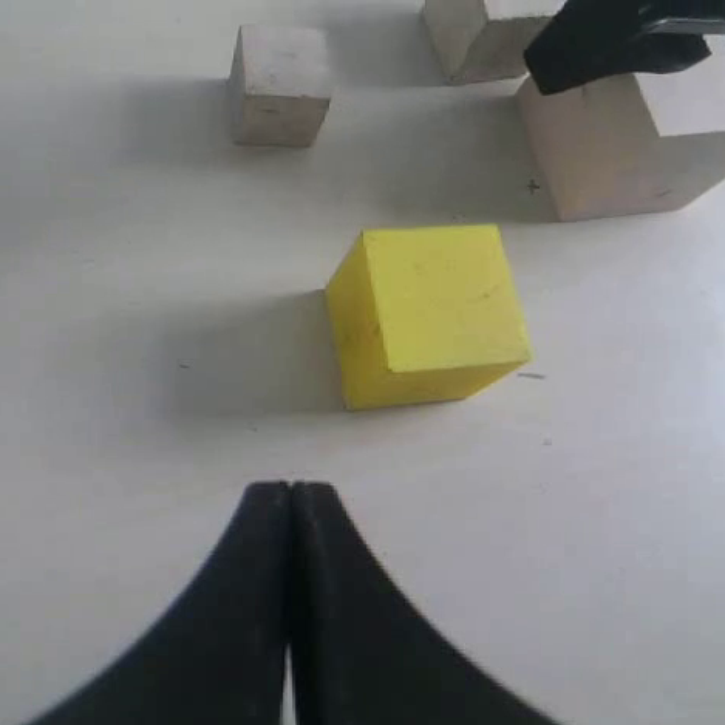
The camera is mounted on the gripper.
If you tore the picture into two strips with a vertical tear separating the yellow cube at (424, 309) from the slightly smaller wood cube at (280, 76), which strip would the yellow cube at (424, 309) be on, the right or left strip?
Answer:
Right.
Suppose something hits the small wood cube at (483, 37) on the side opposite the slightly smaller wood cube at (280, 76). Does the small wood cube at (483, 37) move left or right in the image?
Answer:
Left.
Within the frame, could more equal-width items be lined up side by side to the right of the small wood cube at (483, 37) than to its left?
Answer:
No.
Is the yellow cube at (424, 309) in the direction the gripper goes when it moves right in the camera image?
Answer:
Yes.
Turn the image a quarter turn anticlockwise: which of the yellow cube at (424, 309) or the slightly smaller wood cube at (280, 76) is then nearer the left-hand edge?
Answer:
The slightly smaller wood cube.
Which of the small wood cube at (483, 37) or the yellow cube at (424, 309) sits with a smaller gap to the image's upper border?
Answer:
The small wood cube.
